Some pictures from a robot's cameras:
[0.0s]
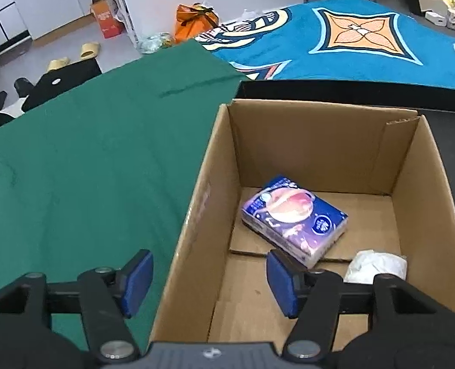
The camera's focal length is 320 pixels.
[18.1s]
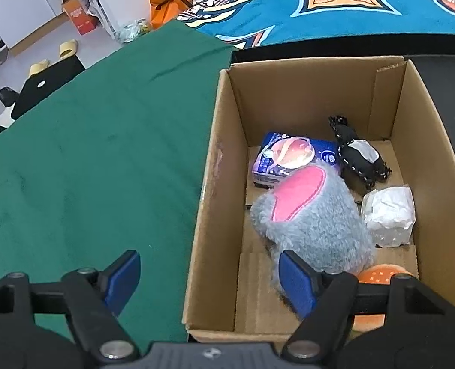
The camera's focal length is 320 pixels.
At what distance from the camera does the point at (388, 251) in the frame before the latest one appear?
From the look of it, the point at (388, 251) in the frame before the latest one is 23.1 centimetres from the camera.
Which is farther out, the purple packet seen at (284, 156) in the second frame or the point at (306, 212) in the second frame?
Between the purple packet seen at (284, 156) in the second frame and the point at (306, 212) in the second frame, the object deeper in the scene is the purple packet seen at (284, 156) in the second frame.
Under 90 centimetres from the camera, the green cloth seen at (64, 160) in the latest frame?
Yep
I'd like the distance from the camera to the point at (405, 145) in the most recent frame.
The camera sees the point at (405, 145) in the most recent frame at a depth of 24.1 centimetres.
